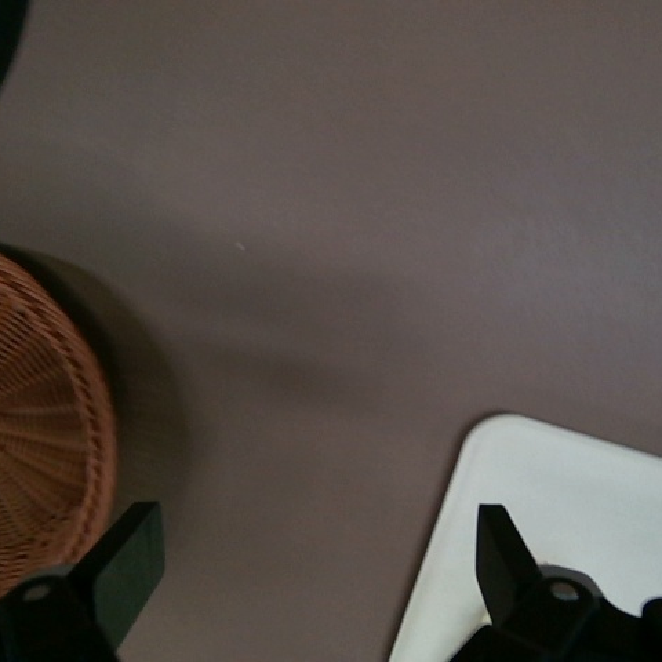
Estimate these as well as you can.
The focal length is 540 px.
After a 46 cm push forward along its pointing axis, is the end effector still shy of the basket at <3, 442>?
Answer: no
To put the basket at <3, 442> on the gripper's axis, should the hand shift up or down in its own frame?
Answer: down
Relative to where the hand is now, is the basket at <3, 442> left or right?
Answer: left
